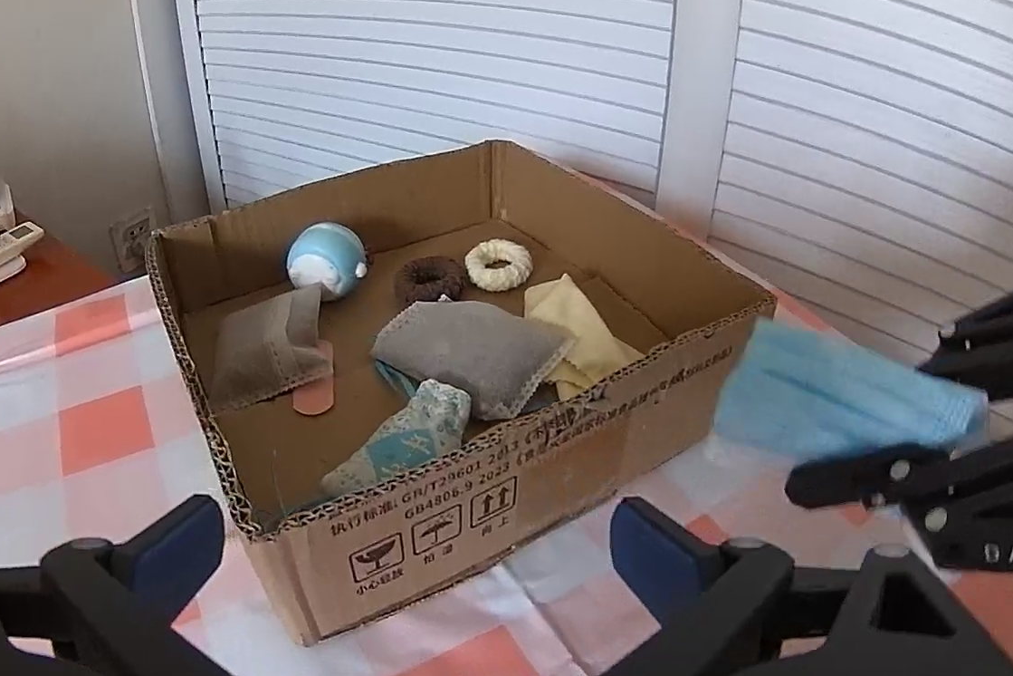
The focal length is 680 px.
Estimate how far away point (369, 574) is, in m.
0.23
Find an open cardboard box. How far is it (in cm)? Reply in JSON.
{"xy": [517, 507], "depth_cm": 25.8}
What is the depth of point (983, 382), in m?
0.17
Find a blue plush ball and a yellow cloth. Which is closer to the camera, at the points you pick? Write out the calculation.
Blue plush ball: pixel (327, 263), depth ≈ 39.0 cm
Yellow cloth: pixel (576, 326), depth ≈ 35.0 cm
Comparison: 35.0 < 39.0
Answer: yellow cloth
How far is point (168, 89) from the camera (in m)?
0.94
